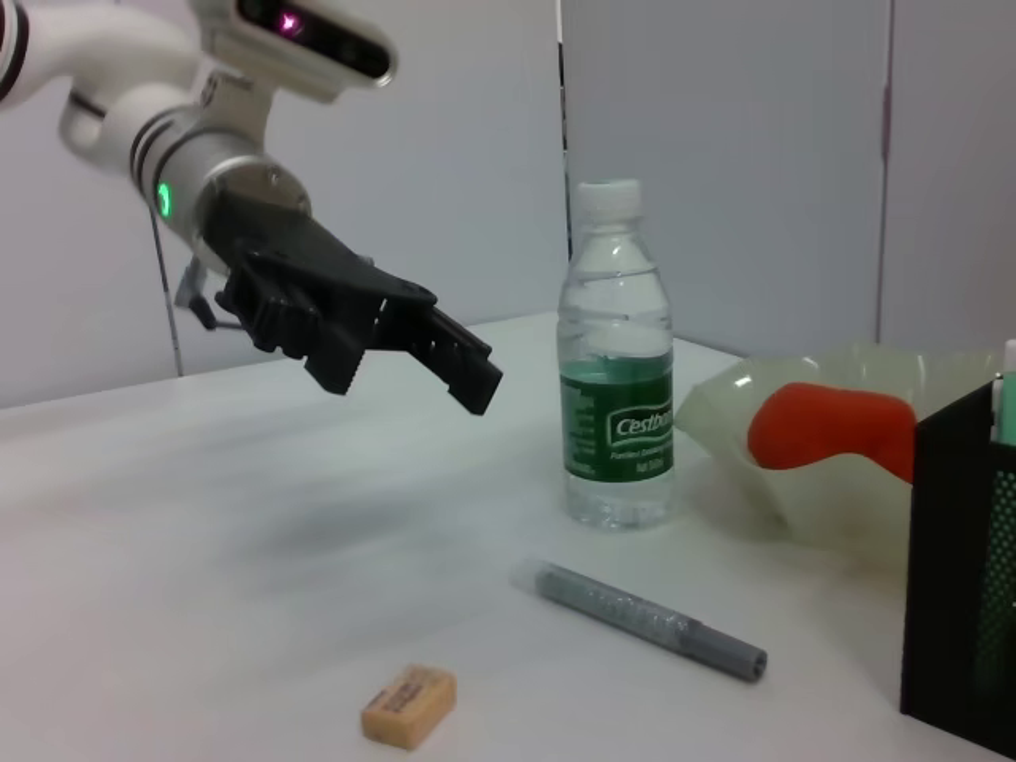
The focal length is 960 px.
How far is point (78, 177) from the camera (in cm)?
82.0
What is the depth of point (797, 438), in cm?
48.2
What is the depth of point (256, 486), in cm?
59.9
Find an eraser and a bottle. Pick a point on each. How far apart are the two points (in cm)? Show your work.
Eraser: at (407, 710), depth ~ 34.7 cm
Bottle: at (615, 337), depth ~ 47.1 cm
Offset across the image ~ 16.5 cm
Depth offset = 47.1 - 34.7 = 12.4 cm
Straight-line distance = sqrt(offset across the image**2 + depth offset**2) = sqrt(16.5**2 + 12.4**2) = 20.6 cm
